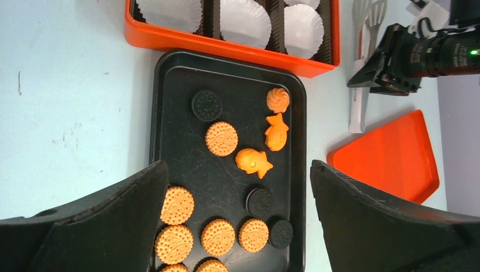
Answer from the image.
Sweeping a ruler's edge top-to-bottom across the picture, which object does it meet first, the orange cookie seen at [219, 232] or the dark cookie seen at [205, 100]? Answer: The dark cookie
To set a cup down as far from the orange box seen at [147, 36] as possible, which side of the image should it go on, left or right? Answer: Right
